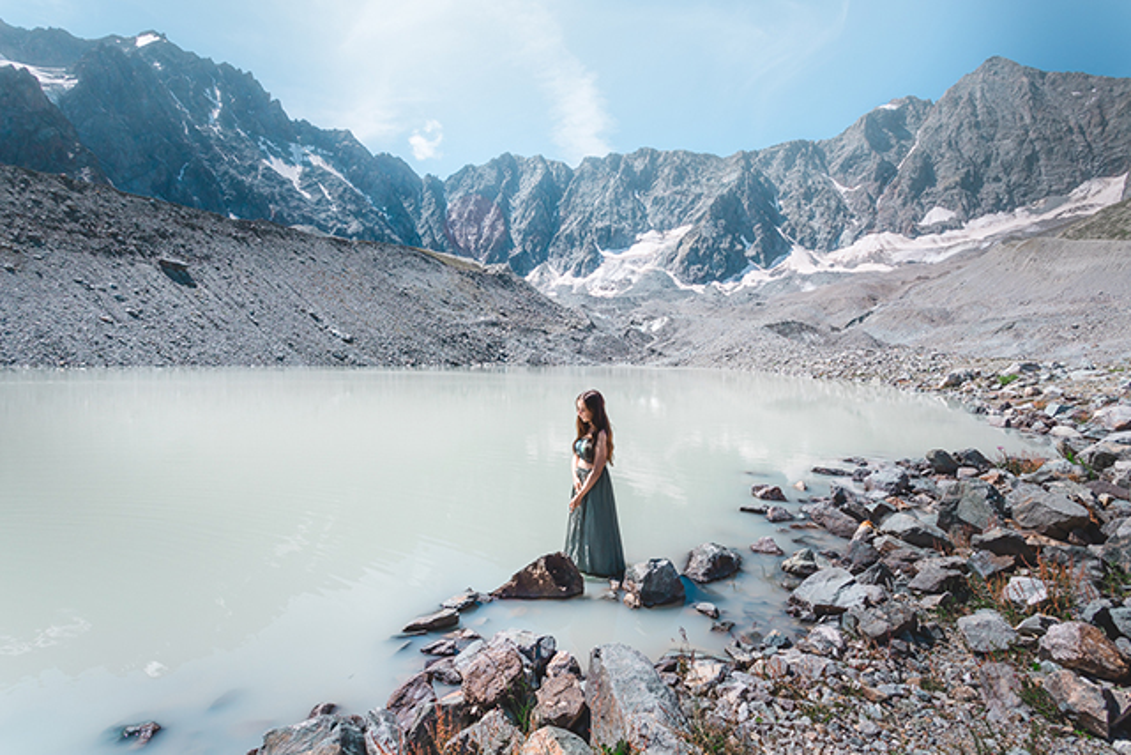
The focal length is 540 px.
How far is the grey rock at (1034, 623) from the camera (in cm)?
422.7
